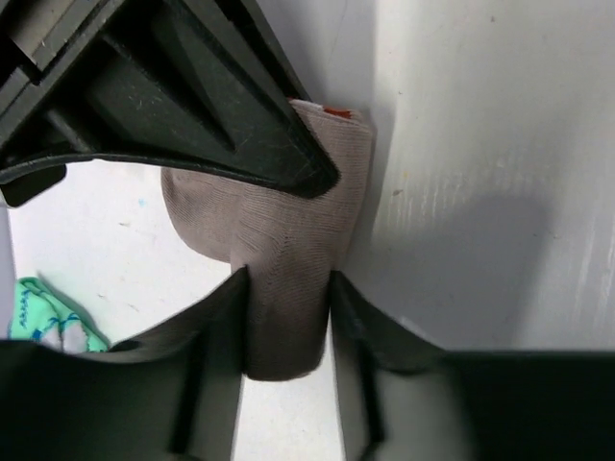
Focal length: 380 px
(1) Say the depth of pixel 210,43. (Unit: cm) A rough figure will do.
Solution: 10 centimeters
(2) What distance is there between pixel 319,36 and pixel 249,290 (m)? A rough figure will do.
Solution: 0.11 meters
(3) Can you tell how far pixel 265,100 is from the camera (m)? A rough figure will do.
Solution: 0.11 meters
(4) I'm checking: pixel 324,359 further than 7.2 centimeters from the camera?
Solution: yes
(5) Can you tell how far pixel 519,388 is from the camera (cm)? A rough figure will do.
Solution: 3 centimeters
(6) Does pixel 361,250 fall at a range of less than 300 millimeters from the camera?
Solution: yes
